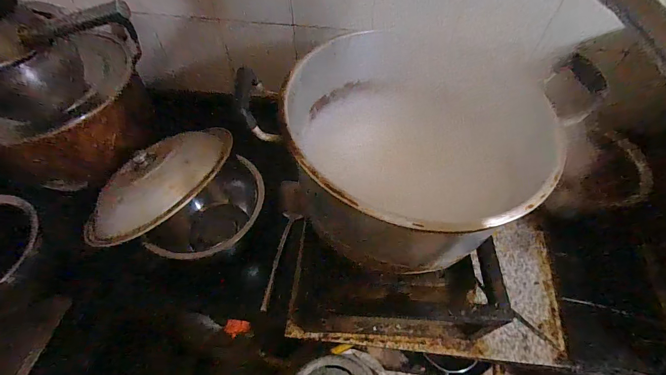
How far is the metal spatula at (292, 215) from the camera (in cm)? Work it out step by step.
Edges: (287, 181), (266, 311)
Physical size ≈ 30.9 cm
Apparent size = √((287 - 266)² + (311 - 181)²) = 132 px
Focal length ≈ 330 px
Distance from the camera = focal length × physical size / apparent size = 330 × 30.9 / 132 = 77.2 cm
